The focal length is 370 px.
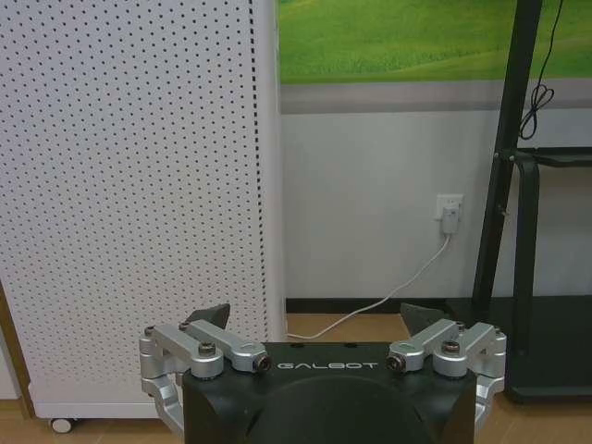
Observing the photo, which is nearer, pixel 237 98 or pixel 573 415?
pixel 237 98

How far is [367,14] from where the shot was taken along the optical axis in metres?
1.008

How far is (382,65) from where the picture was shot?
1.048 metres

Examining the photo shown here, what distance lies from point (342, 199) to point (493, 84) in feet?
1.808

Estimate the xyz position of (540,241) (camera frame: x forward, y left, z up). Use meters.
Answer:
(1.198, -0.806, -0.051)

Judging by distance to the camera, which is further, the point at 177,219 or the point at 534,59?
the point at 534,59

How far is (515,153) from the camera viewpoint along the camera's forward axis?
0.935m

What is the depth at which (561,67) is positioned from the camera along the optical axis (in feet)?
3.397

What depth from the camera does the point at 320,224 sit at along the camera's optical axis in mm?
1207

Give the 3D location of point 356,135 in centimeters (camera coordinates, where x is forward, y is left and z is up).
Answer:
(111.3, -18.0, 27.8)

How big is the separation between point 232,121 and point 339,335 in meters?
0.818

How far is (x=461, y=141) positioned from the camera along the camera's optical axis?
3.639ft

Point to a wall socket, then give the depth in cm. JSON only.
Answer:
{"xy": [450, 199], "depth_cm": 116.2}

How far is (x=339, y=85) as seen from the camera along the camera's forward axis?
1.068 m

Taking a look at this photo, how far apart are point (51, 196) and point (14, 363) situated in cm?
44.1

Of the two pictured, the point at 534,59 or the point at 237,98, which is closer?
the point at 237,98

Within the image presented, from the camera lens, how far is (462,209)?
46.23 inches

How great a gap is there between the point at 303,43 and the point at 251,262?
69.2cm
